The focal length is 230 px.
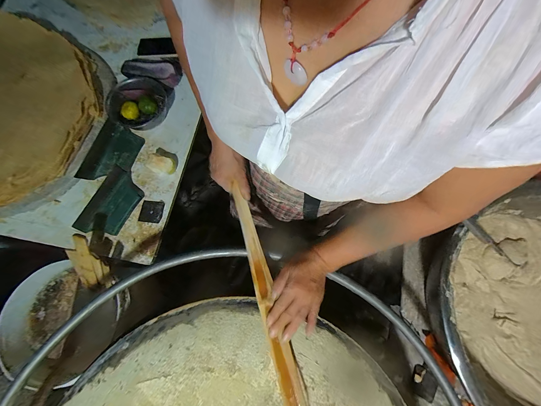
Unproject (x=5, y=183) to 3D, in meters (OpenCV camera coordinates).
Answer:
(-0.671, -0.050, 0.591)

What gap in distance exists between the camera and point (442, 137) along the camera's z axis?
0.177 m

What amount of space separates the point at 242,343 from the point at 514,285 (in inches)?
27.83

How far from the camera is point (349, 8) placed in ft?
0.480

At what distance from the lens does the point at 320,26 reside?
0.163m

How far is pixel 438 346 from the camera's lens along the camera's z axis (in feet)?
1.899

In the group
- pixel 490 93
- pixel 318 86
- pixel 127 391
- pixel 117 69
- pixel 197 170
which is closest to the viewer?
pixel 490 93

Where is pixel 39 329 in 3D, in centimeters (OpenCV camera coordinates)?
(-60.3, 33.1, 60.8)

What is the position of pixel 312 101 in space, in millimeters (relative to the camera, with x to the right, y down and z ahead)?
(36, -85, 196)

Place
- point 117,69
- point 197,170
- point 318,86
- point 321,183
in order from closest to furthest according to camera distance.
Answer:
1. point 318,86
2. point 321,183
3. point 117,69
4. point 197,170

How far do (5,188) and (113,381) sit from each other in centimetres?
57.8

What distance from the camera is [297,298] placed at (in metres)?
0.396

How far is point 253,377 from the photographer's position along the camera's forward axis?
39.3cm

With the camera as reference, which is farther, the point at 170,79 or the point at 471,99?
the point at 170,79

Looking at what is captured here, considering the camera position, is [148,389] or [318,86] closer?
[318,86]

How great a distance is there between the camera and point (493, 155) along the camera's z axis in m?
0.174

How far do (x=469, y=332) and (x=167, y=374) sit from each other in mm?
692

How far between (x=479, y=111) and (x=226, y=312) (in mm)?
432

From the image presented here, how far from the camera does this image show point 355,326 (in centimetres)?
116.8

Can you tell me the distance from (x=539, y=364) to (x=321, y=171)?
0.793 m

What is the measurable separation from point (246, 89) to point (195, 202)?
1.141m

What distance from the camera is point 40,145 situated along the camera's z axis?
0.663 m

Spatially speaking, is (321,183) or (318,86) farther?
(321,183)
